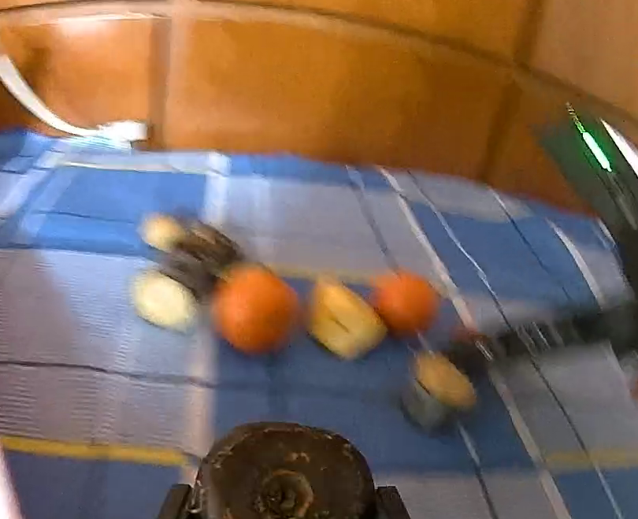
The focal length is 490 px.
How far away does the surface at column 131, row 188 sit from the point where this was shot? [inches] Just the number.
15.1
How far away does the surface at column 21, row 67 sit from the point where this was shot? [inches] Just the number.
16.5
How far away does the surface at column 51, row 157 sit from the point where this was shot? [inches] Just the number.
16.8
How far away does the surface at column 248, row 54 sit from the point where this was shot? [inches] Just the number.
18.5
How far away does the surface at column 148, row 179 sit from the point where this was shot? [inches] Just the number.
15.9
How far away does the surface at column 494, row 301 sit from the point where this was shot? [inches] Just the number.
13.8
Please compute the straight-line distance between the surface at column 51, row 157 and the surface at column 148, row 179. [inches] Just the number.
4.9
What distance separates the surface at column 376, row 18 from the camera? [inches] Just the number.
18.4
